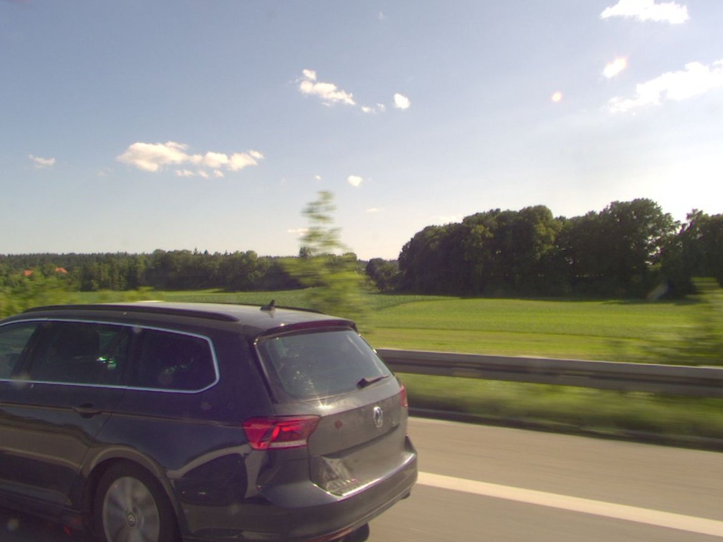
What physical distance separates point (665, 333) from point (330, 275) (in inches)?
273

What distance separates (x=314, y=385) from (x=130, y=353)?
1267 mm

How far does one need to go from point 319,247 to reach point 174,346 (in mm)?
10984

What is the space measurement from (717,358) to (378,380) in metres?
8.57

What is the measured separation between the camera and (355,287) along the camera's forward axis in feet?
44.4

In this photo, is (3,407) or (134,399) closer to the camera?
(134,399)

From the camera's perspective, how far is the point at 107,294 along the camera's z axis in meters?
17.8

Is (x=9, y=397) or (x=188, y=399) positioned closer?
(x=188, y=399)

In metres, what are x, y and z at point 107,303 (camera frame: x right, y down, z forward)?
(-7.50, 0.92, 17.50)

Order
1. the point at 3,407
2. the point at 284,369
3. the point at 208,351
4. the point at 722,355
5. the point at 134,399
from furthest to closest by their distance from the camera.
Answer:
the point at 722,355
the point at 3,407
the point at 134,399
the point at 208,351
the point at 284,369

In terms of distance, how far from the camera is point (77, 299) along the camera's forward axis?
17.3 metres

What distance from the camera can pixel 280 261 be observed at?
46.8 feet

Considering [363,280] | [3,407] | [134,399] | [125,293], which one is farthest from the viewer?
[125,293]

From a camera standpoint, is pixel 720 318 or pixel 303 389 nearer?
pixel 303 389

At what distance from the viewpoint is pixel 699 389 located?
658cm

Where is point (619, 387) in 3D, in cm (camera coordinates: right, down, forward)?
(286, 126, 696)

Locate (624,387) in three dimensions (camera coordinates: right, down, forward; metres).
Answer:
(2.90, 1.25, 6.94)

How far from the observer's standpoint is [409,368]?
263 centimetres

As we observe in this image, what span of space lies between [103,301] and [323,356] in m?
16.6

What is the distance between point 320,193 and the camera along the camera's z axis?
44.3 ft

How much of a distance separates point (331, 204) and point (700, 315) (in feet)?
24.8

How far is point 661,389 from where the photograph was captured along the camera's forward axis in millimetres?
6745

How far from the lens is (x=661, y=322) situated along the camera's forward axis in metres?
10.2
